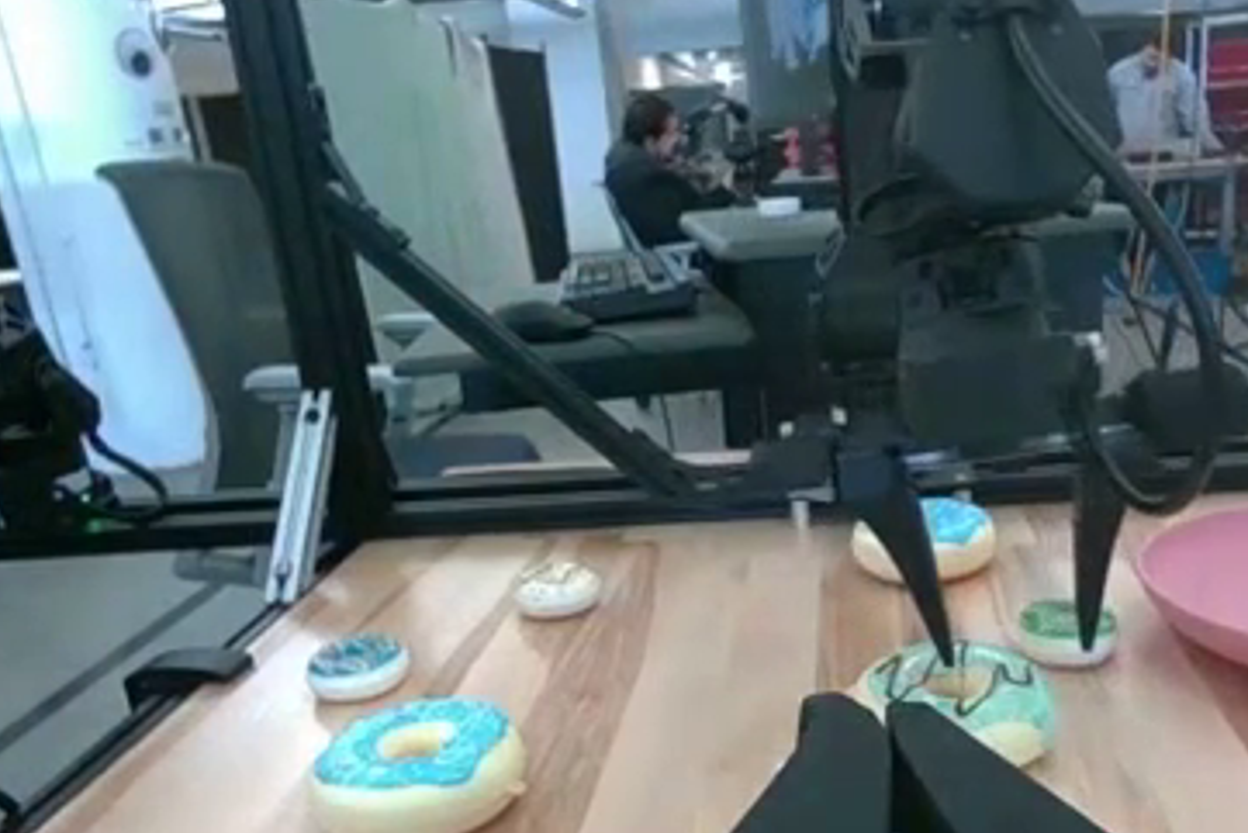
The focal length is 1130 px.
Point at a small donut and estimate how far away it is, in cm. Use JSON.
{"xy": [361, 665], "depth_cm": 54.3}
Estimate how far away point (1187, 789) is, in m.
0.419
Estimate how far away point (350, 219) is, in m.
0.703
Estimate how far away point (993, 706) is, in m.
0.437
